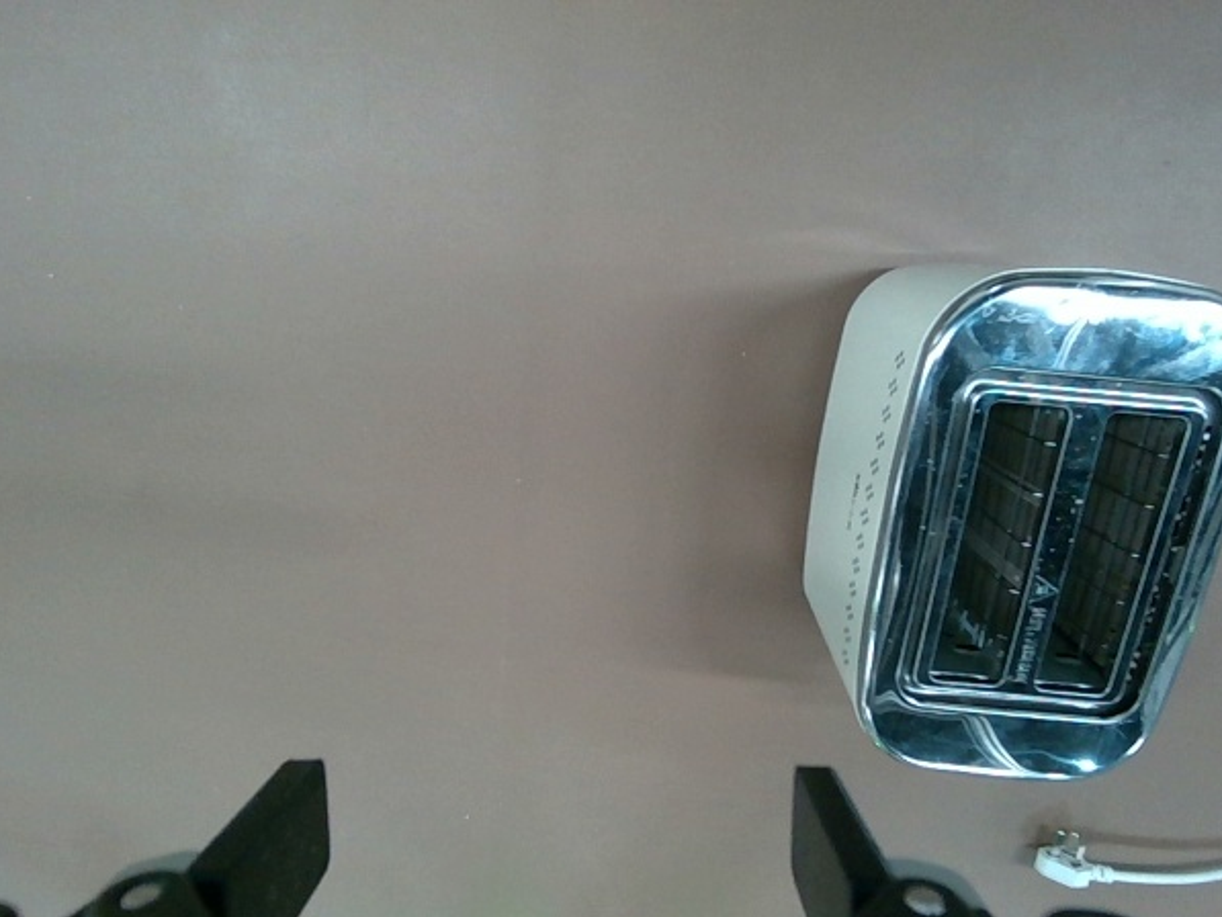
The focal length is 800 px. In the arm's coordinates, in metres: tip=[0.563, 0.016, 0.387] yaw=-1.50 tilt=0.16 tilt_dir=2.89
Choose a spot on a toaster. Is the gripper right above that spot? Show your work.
Toaster: at (1042, 522)
Going straight down, the gripper lands at: (627, 428)
Error right in the image: about 0.195 m
Error up in the image: about -0.009 m
Image right, in the arm's axes = (cos(yaw), sin(yaw)) = (cos(-1.50), sin(-1.50)) = (0.071, -0.997)
Image up, in the arm's axes = (-sin(yaw), cos(yaw)) = (0.997, 0.071)
Move = error right * image right + error up * image up = 0.195 * (0.071, -0.997) + (-0.009) * (0.997, 0.071) = (0.005, -0.195) m
Goal = tip + move = (0.563, 0.016) + (0.005, -0.195) = (0.568, -0.179) m
Length of the move = sqrt(0.005^2 + (-0.195)^2) = 0.195 m
Lined up (within 0.02 m)? 0.195 >= 0.02, so no
